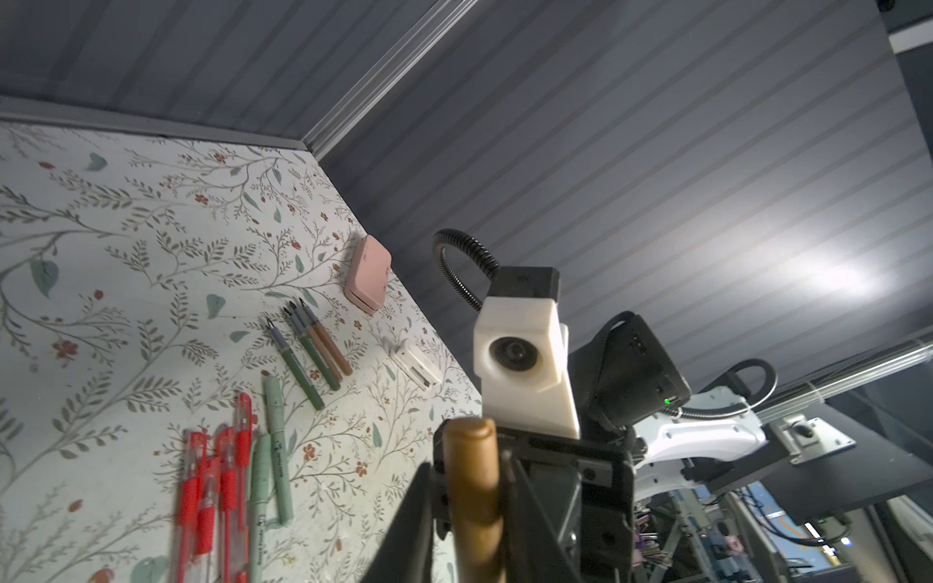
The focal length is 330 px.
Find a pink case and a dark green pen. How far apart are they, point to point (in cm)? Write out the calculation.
Pink case: at (367, 278), depth: about 57.0 cm
Dark green pen: at (286, 353), depth: about 39.1 cm
Difference in the image plane: about 10.1 cm
Depth difference = 57.0 - 39.1 = 17.9 cm
Total distance = sqrt(difference in the image plane^2 + depth difference^2) = sqrt(10.1^2 + 17.9^2) = 20.6 cm
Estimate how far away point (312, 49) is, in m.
0.51
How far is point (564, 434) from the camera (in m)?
0.16
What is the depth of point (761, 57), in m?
0.56
